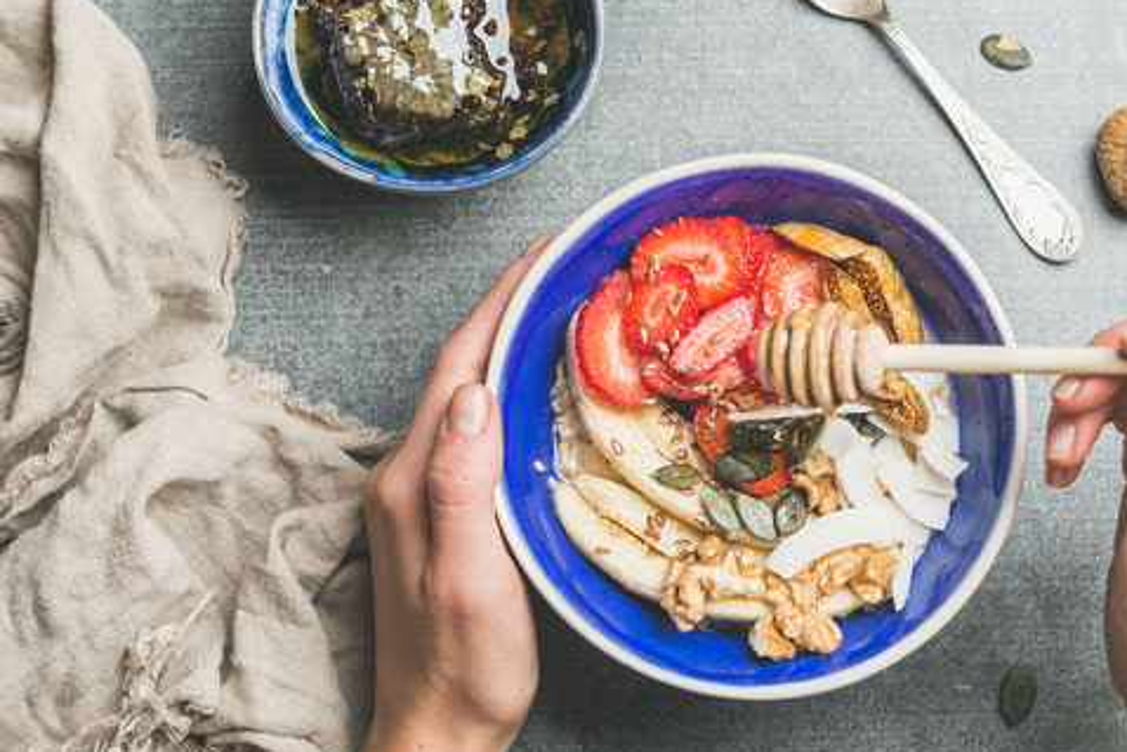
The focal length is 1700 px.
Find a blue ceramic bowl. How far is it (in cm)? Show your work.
Pixel: (753, 203)
Opposite edges: (748, 698), (758, 156)
Apparent span = sqrt((758 - 748)^2 + (698 - 156)^2) = 542 px
True span ≈ 14.4 cm
Distance from the camera = focal length * true span / apparent span = 1700 * 14.4 / 542 = 45.2 cm
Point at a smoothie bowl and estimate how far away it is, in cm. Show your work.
Pixel: (725, 458)
Opposite edges: (649, 180), (852, 680)
Apparent span = sqrt((852 - 649)^2 + (680 - 180)^2) = 540 px
True span ≈ 14.6 cm
Distance from the camera = focal length * true span / apparent span = 1700 * 14.6 / 540 = 46.0 cm
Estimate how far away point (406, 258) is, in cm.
50.7
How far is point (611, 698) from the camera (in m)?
0.504
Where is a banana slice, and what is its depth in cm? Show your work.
Pixel: (651, 559)
Opposite edges: (552, 500), (842, 616)
Apparent span = sqrt((842 - 552)^2 + (616 - 500)^2) = 312 px
True span ≈ 8.4 cm
Distance from the camera = focal length * true span / apparent span = 1700 * 8.4 / 312 = 45.8 cm
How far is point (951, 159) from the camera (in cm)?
51.0
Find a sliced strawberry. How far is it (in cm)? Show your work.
Pixel: (609, 347)
Opposite edges: (600, 284), (618, 406)
Apparent span = sqrt((618 - 600)^2 + (406 - 284)^2) = 123 px
True span ≈ 3.3 cm
Distance from the camera = focal length * true span / apparent span = 1700 * 3.3 / 123 = 45.6 cm
